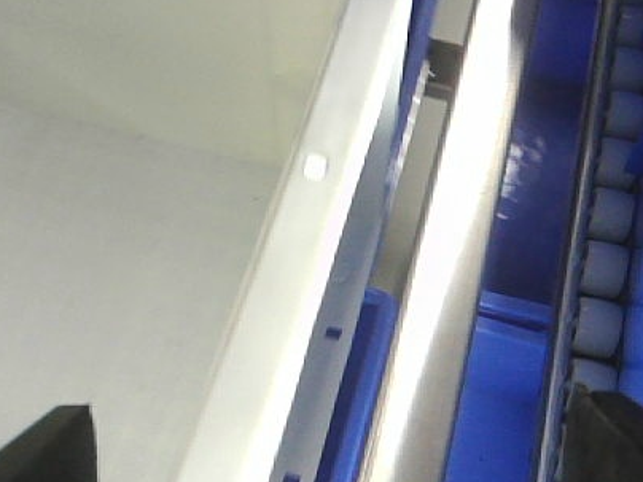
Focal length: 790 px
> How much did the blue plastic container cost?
I can't tell its price from the photo.
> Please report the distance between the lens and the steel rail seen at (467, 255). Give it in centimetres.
42
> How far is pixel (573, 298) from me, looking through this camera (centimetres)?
43
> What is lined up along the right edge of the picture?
A row of grey rollers
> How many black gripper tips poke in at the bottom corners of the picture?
Two
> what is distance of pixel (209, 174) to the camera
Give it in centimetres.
42
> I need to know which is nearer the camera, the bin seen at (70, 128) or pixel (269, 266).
pixel (269, 266)
